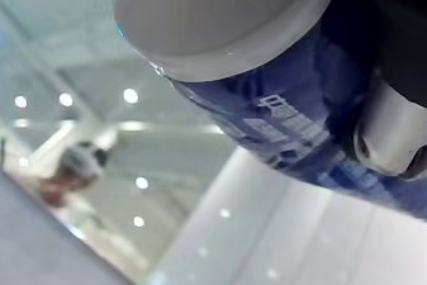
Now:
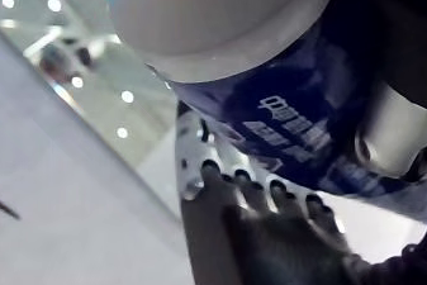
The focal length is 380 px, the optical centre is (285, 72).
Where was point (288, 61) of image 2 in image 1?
on the gripper
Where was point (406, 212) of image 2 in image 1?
on the gripper
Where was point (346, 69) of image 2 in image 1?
on the gripper
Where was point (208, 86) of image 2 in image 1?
on the gripper
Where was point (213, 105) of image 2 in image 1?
on the gripper
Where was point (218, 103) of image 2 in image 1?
on the gripper
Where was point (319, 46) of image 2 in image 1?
on the gripper
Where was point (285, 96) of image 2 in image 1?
on the gripper
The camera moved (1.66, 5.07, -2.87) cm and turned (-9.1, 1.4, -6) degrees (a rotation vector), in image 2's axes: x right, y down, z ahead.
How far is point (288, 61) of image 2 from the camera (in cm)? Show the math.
In image 1: it moves with the camera, so can't triangulate
Depth ≈ 6.6 cm
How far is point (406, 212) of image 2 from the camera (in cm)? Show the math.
In image 1: it moves with the camera, so can't triangulate
Depth ≈ 12.5 cm
